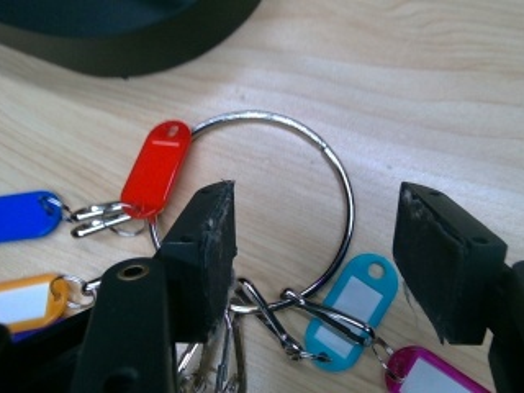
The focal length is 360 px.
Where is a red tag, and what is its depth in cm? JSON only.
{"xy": [167, 143], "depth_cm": 15.5}
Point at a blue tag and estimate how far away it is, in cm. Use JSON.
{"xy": [20, 216], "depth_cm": 15.4}
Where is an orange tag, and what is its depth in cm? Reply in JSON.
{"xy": [22, 303], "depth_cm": 14.4}
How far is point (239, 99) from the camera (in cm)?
16.6
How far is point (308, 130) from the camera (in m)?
0.158
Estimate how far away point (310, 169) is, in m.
0.155
